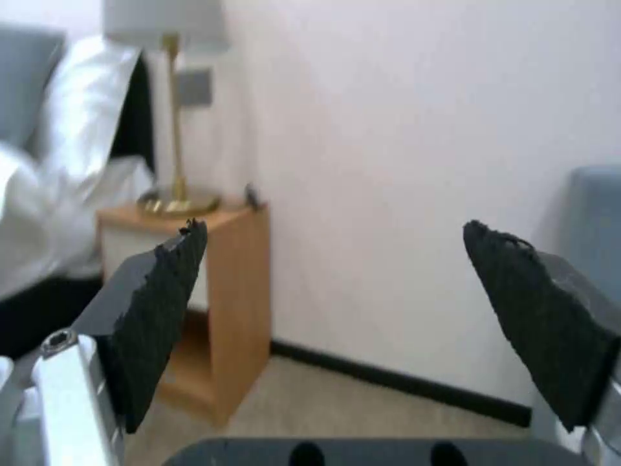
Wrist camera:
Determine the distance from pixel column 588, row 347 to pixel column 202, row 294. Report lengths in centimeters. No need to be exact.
83 centimeters.
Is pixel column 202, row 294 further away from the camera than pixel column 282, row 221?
No.
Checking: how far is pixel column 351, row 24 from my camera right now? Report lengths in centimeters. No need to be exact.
92 centimeters.
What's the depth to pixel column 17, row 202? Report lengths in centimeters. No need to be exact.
68 centimeters.
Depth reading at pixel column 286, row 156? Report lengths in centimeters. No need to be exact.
106 centimeters.
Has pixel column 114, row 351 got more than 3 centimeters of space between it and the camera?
Yes.
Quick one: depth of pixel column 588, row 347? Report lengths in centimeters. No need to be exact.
8 centimeters.
